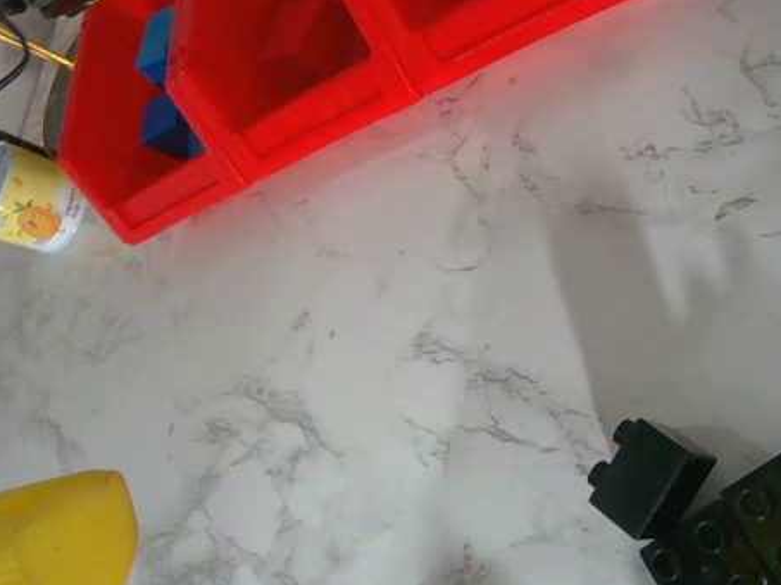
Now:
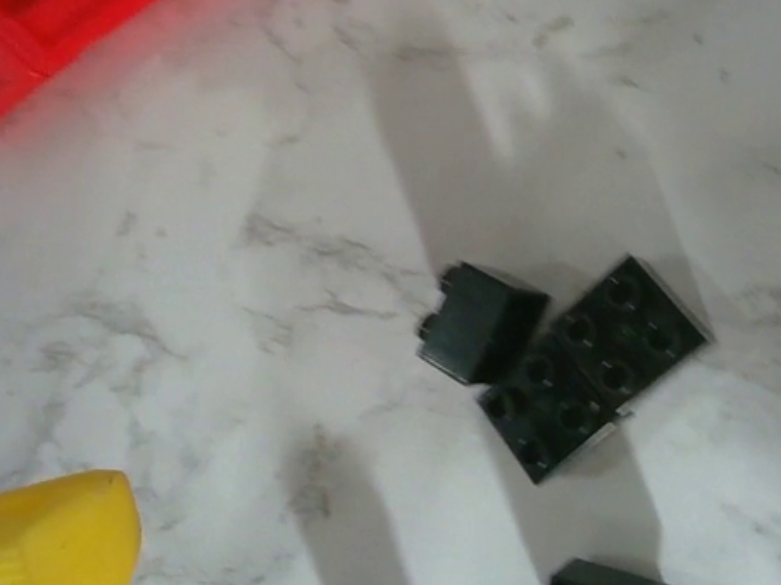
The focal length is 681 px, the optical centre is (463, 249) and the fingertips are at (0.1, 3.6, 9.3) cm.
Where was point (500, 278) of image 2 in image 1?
[676, 440]
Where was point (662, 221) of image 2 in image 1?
out of view
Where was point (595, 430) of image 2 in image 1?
out of view
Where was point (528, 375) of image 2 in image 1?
[698, 539]
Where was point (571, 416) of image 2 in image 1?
out of view
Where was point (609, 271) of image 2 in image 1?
out of view
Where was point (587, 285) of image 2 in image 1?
[758, 457]
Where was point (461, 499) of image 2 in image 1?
out of view
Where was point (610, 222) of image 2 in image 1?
out of view
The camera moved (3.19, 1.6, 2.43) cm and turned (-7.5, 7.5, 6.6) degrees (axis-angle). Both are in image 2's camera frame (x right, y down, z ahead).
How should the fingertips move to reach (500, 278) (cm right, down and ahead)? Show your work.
Same point in image 1: (676, 440)
Lens distortion: small
With the camera's turn undone = (676, 440) rotated by (7.5, -7.5, -6.6) degrees = (592, 323)
Disparity in x = 592 − 500 = 92 px
Pixels from centre = 592 − 463 = 129 px
Depth = (focal length × move right − pixels from centre × move ahead) ÷ disparity = (681 × 3.19 − 129 × 2.43) ÷ 92 = (2172.39 − 313.47) ÷ 92 = 1858.92 ÷ 92 = 20.2 cm
Right of the camera = (x − centre x) × depth ÷ focal length = (500 − 463) × 20.2 ÷ 681 = 1.1 cm
Down from the camera = (y − centre y) × depth ÷ focal length = (278 − 249) × 20.2 ÷ 681 = 0.9 cm
Offset = (right, down, depth) − fingertips = (1.1, 0.9, 20.2) − (0.1, 3.6, 9.3) = (1.0, -2.7, 10.9) cm
Between the fingers? no
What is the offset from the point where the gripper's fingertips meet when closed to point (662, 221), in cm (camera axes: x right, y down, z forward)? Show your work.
Same point in image 1: out of view, so can't triangulate
Depth by eye ≈ 20.3 cm
Right of the camera = (x − centre x) × depth ÷ focal length = (662 − 463) × 20.3 ÷ 681 = 5.9 cm
Down from the camera = (y − centre y) × depth ÷ focal length = (221 − 249) × 20.3 ÷ 681 = -0.8 cm
Offset = (right, down, depth) − fingertips = (5.9, -0.8, 20.3) − (0.1, 3.6, 9.3) = (5.8, -4.4, 11.0) cm
Between the fingers? no
